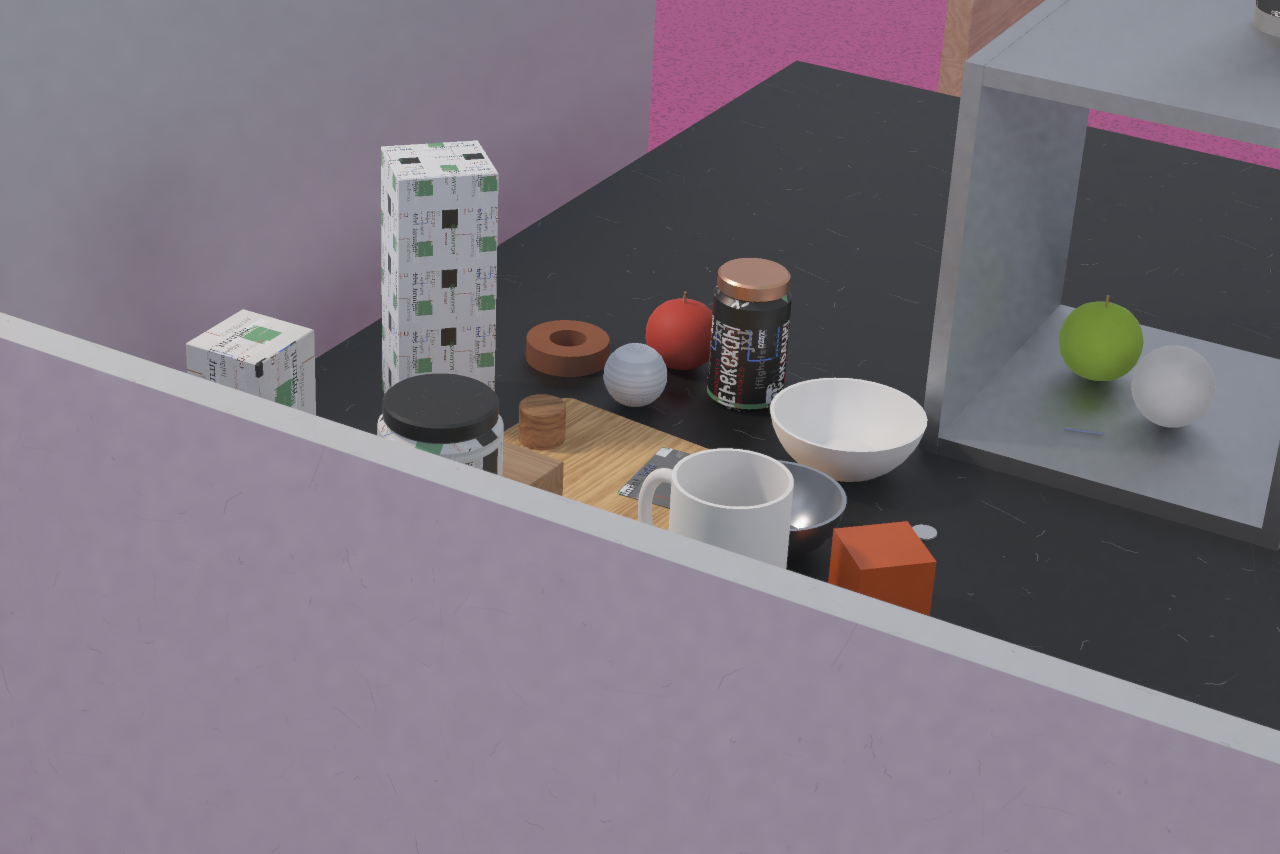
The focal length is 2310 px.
Looking at this photo, is pixel column 561, row 184 farther from the camera than the jar at column 749, row 334? True or false?
Answer:
true
In this image, is the ball at column 635, row 375 over 0.8 meters away from the camera? True or false?
Answer:
true
The coin at column 925, row 532 — depth?
Answer:
approximately 1.75 meters
Camera distance of pixel column 1256, row 339?
Answer:
approximately 2.08 meters
So how far away from us is the bowl at column 847, row 426 in this picture?
Answer:
approximately 1.87 meters
Depth estimate for pixel column 443, row 296, please.
Answer:
approximately 1.81 meters
Tell me the distance from the viewpoint to pixel column 407, row 214.
Answer:
approximately 1.77 meters
